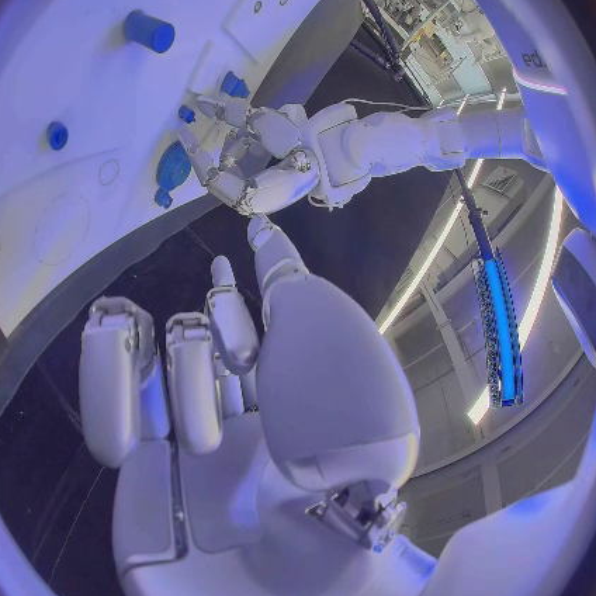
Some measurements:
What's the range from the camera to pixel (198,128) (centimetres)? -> 20 cm
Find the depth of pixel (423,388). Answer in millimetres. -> 2101 mm
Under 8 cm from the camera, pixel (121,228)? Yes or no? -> no
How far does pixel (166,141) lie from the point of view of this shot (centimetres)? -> 16 cm
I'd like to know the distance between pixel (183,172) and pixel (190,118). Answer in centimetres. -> 7 cm
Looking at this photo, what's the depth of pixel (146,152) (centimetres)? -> 15 cm
